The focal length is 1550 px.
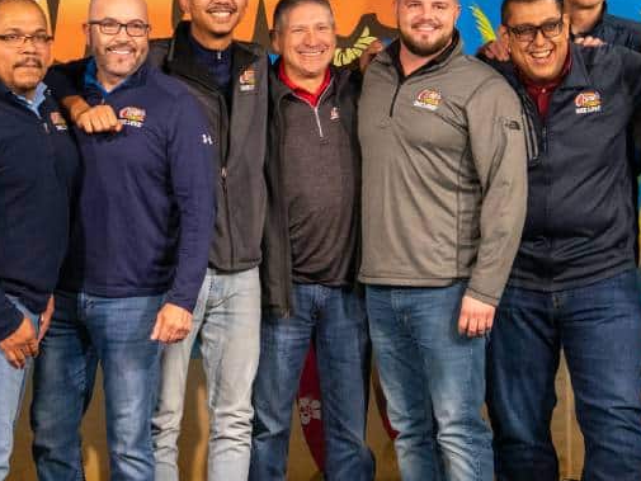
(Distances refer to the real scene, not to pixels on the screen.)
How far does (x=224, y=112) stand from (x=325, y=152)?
32 centimetres

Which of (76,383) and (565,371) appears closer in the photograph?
(76,383)

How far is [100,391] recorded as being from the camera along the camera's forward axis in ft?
17.8

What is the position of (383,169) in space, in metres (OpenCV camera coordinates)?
(0.18, -0.20, 4.47)

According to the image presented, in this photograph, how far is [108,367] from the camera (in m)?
4.30

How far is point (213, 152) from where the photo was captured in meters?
4.34

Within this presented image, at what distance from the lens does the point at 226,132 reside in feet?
14.7

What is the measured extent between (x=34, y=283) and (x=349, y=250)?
101cm

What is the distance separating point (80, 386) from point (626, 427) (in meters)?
1.56

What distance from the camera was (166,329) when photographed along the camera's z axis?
4.25m

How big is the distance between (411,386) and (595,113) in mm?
933

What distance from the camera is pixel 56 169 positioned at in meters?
4.09

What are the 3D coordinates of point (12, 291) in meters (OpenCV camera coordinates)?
(-0.80, 0.13, 3.99)

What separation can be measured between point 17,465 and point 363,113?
1.84 m

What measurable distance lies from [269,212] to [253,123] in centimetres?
26

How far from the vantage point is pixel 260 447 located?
462 centimetres

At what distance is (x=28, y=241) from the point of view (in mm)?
3981

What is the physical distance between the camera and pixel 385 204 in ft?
14.6

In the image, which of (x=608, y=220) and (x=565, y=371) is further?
(x=565, y=371)

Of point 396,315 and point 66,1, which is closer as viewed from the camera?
point 396,315

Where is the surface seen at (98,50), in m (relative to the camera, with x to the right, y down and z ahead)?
(-0.61, -0.52, 4.28)
